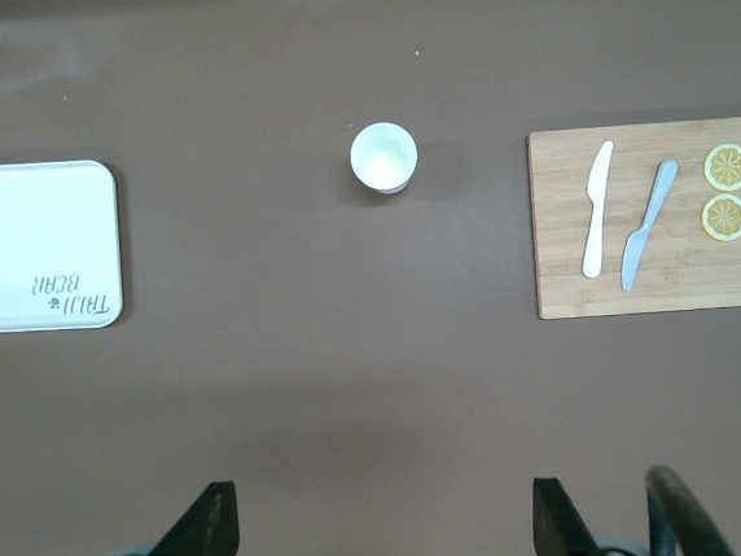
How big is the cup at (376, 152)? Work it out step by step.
Physical size ≈ 7.9 cm
Edges: (353, 141), (413, 170)
Size in pixels = √((413 - 353)² + (170 - 141)²) = 67 px
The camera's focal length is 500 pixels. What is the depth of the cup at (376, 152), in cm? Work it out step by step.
Depth = focal length · physical size / size in pixels = 500 · 7.9 / 67 = 59.0 cm
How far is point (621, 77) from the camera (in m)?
0.644
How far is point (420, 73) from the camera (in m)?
0.650
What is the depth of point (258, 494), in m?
0.670
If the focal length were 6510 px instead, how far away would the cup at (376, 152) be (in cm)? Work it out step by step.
Depth = focal length · physical size / size in pixels = 6510 · 7.9 / 67 = 767.6 cm
